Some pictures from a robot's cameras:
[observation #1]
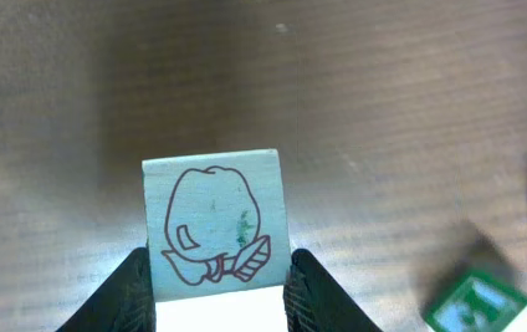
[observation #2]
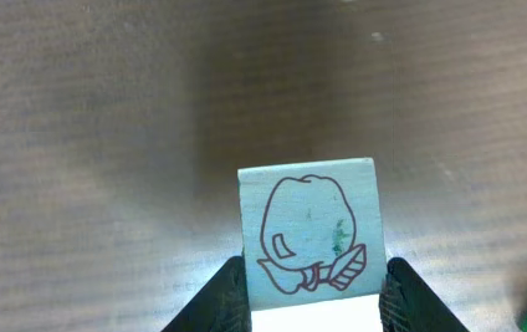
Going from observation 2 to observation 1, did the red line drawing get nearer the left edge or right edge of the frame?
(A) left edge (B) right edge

(A) left edge

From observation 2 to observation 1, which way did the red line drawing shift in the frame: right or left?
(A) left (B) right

(A) left

